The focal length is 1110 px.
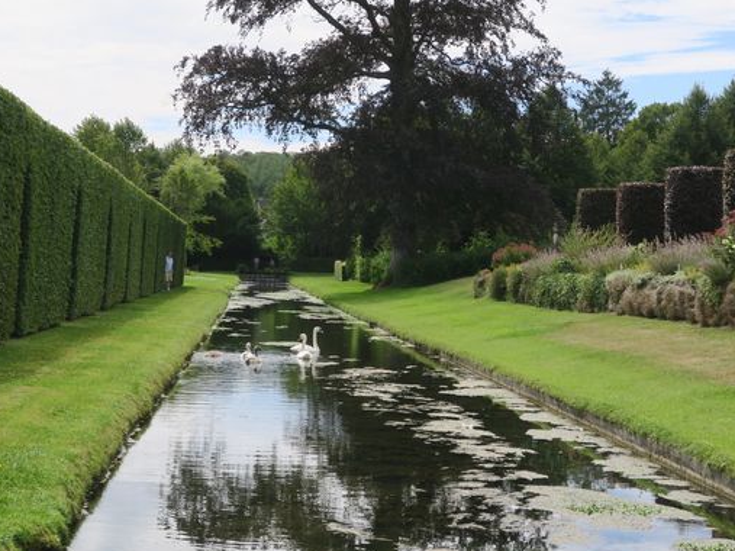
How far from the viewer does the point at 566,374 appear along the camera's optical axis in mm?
16557

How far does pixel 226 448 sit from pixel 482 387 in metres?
6.72

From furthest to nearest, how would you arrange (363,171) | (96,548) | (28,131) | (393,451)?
(363,171) > (28,131) > (393,451) > (96,548)

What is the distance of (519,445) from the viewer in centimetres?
1176

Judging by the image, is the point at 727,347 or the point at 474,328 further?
the point at 474,328

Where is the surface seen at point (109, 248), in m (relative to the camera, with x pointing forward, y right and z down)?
(30.60, -7.10, -0.74)

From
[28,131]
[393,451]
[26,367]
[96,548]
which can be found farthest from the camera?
[28,131]

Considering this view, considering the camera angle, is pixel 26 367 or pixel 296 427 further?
pixel 26 367

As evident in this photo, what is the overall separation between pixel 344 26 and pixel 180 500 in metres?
40.9

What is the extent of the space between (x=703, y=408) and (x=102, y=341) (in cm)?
1159

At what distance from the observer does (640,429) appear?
11854 millimetres

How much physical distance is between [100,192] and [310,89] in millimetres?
19400

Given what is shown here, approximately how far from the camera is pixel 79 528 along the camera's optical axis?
7.82 m

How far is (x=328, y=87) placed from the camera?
153ft

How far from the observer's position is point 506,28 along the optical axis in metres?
46.8

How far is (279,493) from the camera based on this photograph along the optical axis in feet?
29.8

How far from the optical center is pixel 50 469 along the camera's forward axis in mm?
8491

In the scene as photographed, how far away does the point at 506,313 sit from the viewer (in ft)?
93.5

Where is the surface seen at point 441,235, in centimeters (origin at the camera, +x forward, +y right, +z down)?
(4974, 331, -178)

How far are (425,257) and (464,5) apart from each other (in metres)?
10.8

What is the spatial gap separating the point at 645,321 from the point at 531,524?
14.1 m

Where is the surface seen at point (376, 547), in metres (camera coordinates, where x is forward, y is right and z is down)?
(7.45, 0.06, 1.82)

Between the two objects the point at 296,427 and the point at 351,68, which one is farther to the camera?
the point at 351,68
